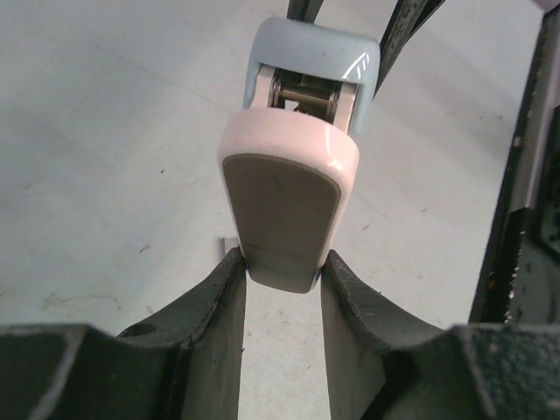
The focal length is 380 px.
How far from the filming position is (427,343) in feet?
0.132

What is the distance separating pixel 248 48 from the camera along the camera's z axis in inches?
12.21

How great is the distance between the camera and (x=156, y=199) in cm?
24.7

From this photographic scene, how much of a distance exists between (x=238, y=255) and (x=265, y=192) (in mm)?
51

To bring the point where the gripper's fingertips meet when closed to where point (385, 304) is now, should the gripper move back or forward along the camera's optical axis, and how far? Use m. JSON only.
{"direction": "back", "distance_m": 0.060}

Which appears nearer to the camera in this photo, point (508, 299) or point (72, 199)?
point (72, 199)

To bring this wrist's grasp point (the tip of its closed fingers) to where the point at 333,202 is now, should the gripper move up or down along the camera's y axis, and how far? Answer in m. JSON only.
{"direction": "up", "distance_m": 0.020}

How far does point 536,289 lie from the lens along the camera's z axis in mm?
335

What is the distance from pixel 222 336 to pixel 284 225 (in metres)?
0.031

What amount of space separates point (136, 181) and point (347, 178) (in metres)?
0.201

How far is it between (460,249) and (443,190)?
5.5 cm

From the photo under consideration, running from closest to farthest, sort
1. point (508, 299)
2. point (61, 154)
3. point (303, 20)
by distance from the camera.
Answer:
point (303, 20), point (61, 154), point (508, 299)

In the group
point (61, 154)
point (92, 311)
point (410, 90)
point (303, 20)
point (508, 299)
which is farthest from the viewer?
point (410, 90)

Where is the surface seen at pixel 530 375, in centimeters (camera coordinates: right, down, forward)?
(2.1, 1.4, 3.1)

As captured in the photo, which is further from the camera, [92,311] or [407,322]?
[92,311]

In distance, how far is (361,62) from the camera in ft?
0.240

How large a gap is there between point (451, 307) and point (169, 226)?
0.229 m

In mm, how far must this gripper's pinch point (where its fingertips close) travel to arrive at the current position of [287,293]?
115

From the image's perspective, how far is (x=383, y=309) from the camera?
85mm

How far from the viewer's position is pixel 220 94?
0.944 ft

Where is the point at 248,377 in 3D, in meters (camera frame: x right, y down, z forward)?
(-0.019, 0.104, 0.232)

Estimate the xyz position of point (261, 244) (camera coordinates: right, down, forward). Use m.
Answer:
(-0.005, 0.010, 0.111)

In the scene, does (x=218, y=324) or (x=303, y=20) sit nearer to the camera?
(x=218, y=324)

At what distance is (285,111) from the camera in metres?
0.073

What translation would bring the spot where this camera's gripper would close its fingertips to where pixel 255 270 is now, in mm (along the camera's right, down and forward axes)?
(-10, 3, -16)

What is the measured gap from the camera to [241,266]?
0.410 feet

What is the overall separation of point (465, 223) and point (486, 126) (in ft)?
0.402
